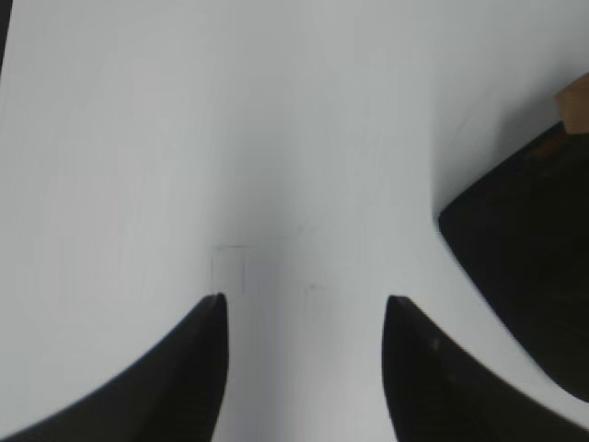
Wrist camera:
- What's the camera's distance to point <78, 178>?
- 39.3 centimetres
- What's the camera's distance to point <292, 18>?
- 39.5 centimetres
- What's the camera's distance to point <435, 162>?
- 35.8 centimetres
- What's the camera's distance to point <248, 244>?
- 36.6 centimetres
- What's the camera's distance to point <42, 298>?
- 37.8 centimetres
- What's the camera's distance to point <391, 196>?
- 35.9 centimetres
